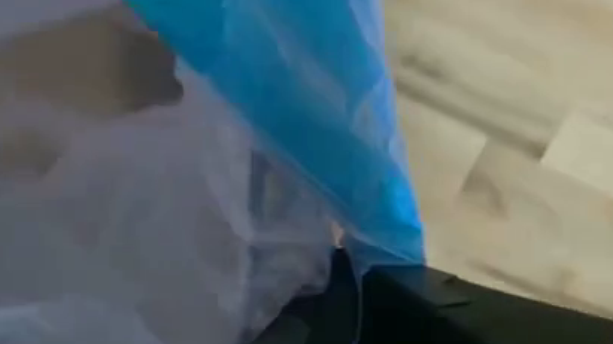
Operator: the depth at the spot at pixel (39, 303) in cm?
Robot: 27.5 cm
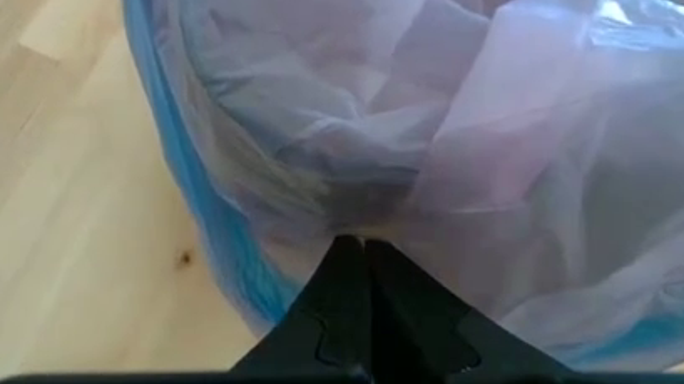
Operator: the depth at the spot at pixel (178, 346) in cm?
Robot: 27.3 cm
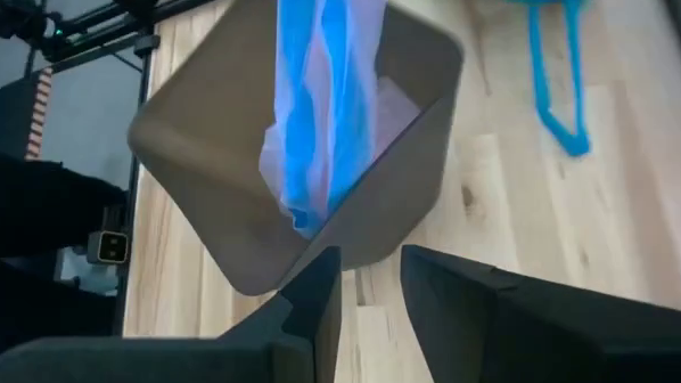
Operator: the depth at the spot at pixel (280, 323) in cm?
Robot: 6.3 cm
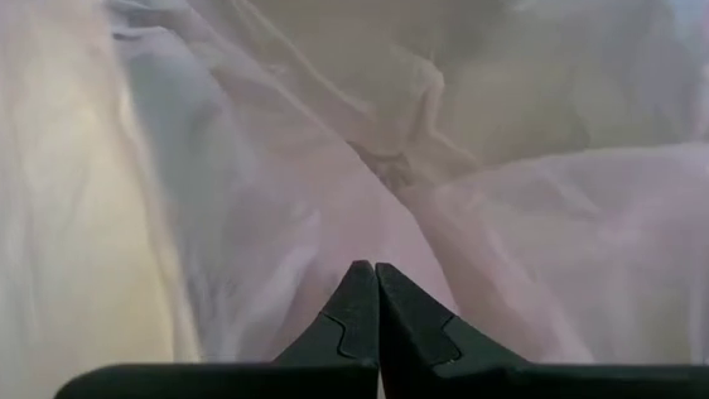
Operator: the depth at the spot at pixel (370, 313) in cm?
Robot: 7.3 cm
